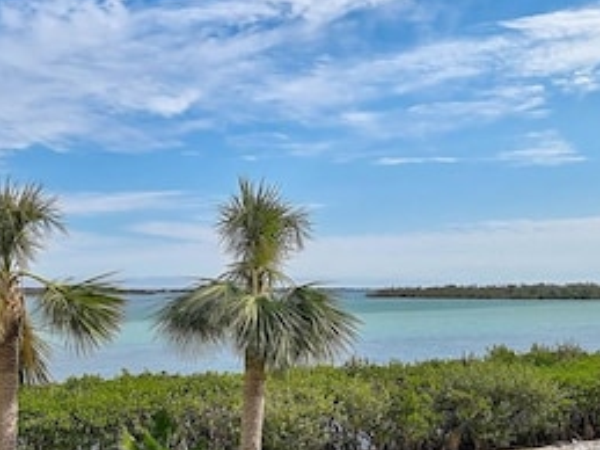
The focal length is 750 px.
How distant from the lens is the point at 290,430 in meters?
9.27

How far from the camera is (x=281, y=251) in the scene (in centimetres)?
443

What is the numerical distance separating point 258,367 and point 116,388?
5.91m

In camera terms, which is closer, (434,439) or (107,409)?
(107,409)

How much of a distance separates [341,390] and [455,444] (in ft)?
6.44

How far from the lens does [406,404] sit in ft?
33.3

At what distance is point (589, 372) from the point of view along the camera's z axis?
11.6 meters

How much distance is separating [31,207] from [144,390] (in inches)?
206

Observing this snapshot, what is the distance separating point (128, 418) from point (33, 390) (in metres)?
1.28

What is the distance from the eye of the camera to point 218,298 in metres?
4.18

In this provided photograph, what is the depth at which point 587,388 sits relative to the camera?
36.9ft

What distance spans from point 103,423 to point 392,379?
4486 millimetres

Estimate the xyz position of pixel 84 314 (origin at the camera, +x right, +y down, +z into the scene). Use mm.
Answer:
(-1373, 583, 4708)

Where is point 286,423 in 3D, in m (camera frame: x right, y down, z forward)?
(-0.18, 2.51, 9.20)

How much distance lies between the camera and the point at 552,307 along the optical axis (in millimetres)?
56484

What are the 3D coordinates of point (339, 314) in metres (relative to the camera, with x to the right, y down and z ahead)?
(0.23, 0.53, 4.28)

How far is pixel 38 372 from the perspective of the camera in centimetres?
484

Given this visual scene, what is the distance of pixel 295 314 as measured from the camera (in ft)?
13.8

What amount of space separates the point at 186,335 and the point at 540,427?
326 inches
